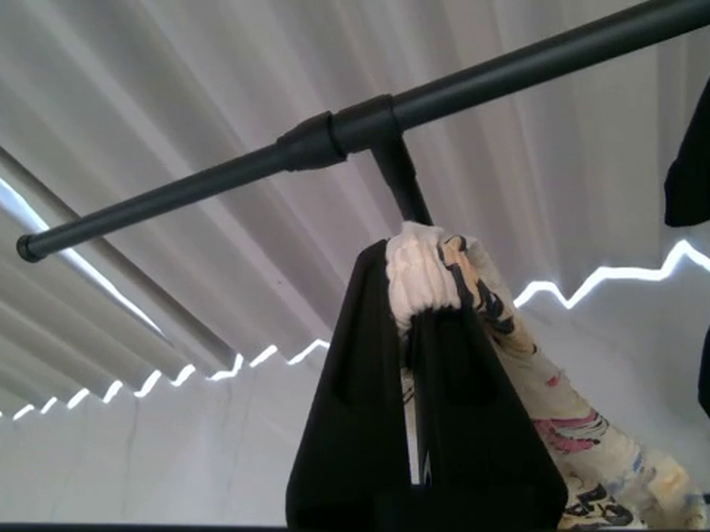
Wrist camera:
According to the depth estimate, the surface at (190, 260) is 1.32 meters from the camera.
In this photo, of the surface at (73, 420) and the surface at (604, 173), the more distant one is the surface at (73, 420).
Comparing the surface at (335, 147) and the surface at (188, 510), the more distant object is the surface at (188, 510).
